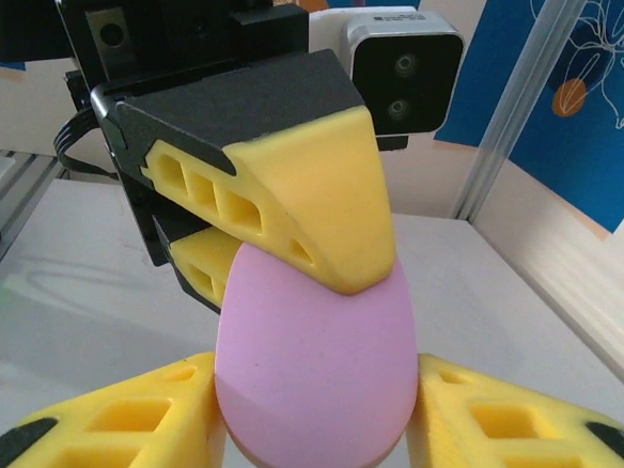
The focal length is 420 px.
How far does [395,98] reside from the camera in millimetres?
158

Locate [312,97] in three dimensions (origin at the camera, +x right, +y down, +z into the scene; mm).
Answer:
(0, -31, 95)

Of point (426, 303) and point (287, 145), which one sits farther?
point (426, 303)

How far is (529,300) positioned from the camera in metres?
0.621

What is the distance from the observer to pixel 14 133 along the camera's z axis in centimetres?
61.0

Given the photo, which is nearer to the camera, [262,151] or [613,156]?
[262,151]

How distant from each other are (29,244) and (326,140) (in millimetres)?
502

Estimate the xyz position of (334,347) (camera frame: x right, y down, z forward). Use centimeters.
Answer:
(0.4, 2.1, 7.9)

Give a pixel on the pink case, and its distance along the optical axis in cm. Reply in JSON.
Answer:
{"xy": [312, 332], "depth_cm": 8.1}

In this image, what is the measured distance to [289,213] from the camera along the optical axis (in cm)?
8.0

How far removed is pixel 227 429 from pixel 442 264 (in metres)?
0.615

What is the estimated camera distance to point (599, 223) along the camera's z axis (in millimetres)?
592

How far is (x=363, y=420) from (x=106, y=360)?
360 mm

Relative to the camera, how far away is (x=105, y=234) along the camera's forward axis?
51.6 cm

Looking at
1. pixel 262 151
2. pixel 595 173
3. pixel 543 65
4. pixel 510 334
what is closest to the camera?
pixel 262 151

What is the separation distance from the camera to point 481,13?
0.645 metres

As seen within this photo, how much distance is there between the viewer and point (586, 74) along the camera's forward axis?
628 millimetres

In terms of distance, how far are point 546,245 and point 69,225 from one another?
2.295ft
